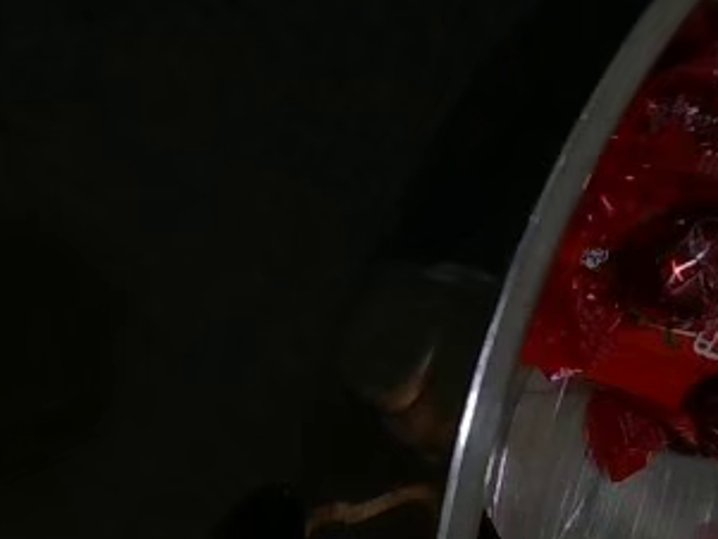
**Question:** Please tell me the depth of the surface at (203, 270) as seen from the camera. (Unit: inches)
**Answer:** 25.3 in, roughly.

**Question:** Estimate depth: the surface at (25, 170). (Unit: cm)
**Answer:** 60.7 cm, roughly.

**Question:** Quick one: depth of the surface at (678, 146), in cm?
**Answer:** It's 13.9 cm away.

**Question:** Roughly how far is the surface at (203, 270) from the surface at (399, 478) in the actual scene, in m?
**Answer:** About 0.582 m apart.

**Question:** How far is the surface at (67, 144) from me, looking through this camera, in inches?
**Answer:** Close to 24.1 in.

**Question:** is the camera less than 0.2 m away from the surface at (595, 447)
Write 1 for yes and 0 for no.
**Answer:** 1

